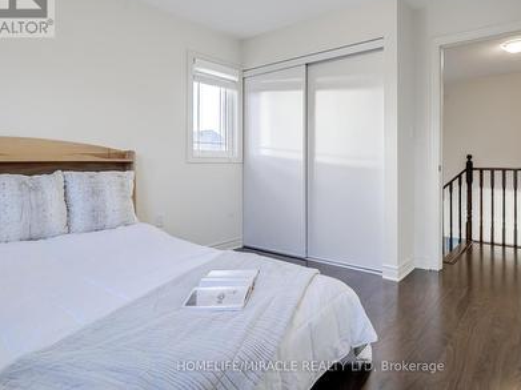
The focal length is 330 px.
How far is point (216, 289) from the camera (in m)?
1.21
